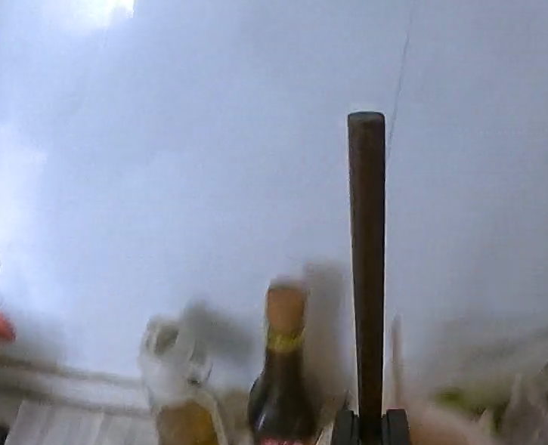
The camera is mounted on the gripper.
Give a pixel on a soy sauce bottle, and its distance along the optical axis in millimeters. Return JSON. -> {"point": [283, 386], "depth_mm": 377}
